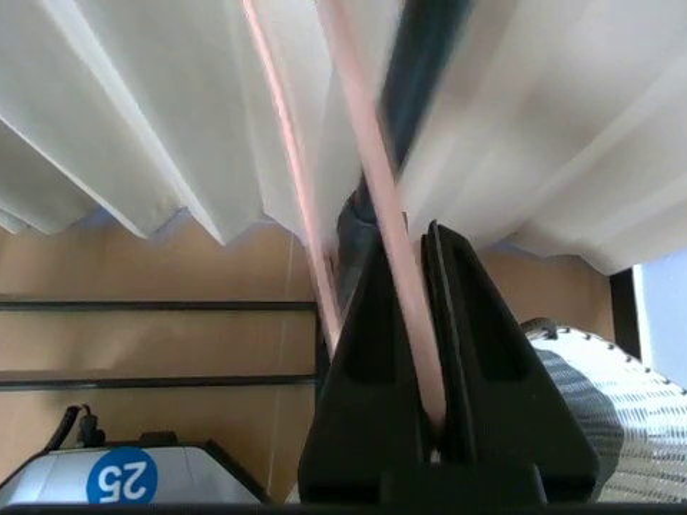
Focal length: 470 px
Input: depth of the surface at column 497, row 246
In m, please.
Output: 1.179
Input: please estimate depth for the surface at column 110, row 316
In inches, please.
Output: 39.1
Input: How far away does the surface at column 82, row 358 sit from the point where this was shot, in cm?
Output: 97.2
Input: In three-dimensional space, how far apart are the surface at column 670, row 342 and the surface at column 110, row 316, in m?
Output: 1.188
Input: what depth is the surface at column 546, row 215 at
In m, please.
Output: 0.988
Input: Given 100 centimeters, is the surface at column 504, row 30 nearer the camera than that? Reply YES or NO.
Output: YES.
